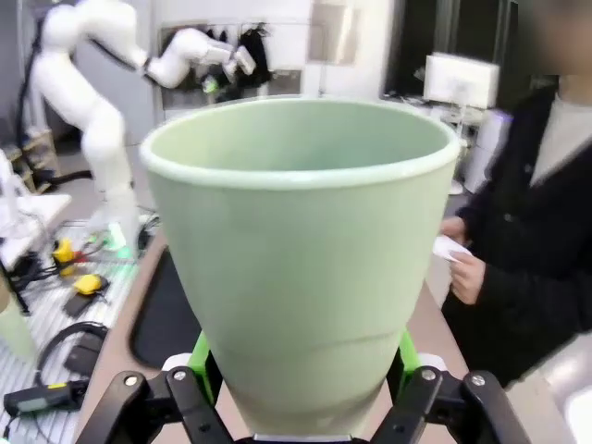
Q: Depth of pixel column 28, row 182 minus depth of pixel column 191, row 361?
A: 231.1 cm.
Q: Depth of pixel column 43, row 111 minus depth of pixel column 525, row 344?
A: 311.4 cm.
Q: Let me know the depth of pixel column 496, row 330.
A: 60.3 cm.
Q: Quick check: how far is pixel column 191, row 361 from pixel column 496, row 330?
A: 69.2 cm.
Q: Depth estimate for pixel column 185, row 309, please.
A: 56.2 cm.
Q: Give me the depth of pixel column 552, row 343.
A: 47.7 cm.
Q: How much is the distance from pixel column 185, row 309 to pixel column 43, row 111?
A: 505.1 cm.
